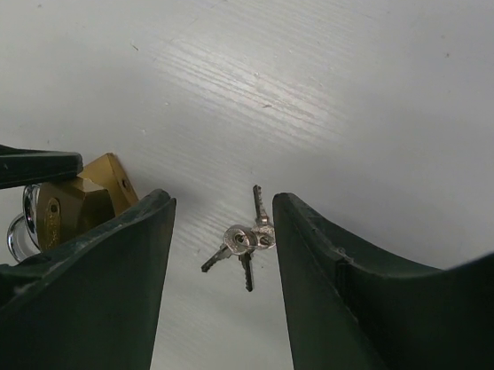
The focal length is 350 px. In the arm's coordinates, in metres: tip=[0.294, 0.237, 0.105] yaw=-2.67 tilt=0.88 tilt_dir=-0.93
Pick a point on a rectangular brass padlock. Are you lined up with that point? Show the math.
Rectangular brass padlock: at (73, 206)
Going straight down, the gripper lands at: (252, 180)
Gap right in the image ≈ -0.051 m
Gap up in the image ≈ -0.001 m
Image right, in the arm's axes = (cos(yaw), sin(yaw)) = (cos(-2.67), sin(-2.67)) = (-0.891, -0.454)
Image up, in the arm's axes = (-sin(yaw), cos(yaw)) = (0.454, -0.891)
Move = gap right × image right + gap up × image up = -0.051 × (-0.891, -0.454) + (-0.001) × (0.454, -0.891) = (0.045, 0.024) m
New position = tip + move = (0.294, 0.237) + (0.045, 0.024) = (0.339, 0.261) m
Length of the move = √(0.045² + 0.024²) = 0.051 m
Lined up (within 0.02 m)? 0.051 ≥ 0.02, so no
